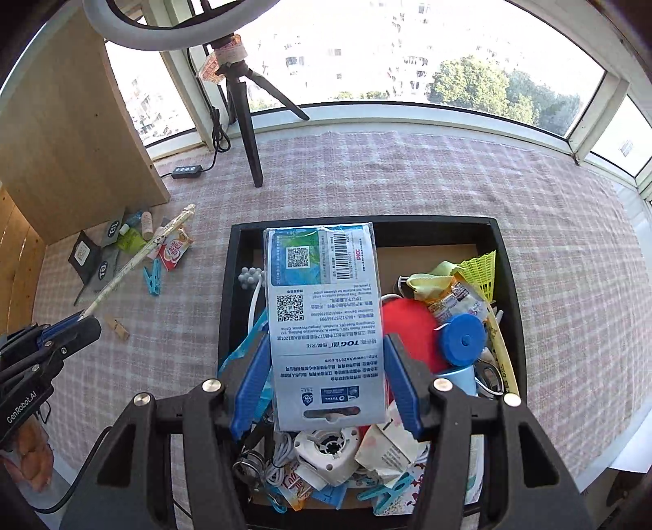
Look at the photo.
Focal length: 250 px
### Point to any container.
(503, 273)

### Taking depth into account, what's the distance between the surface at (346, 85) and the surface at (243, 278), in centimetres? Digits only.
36.4

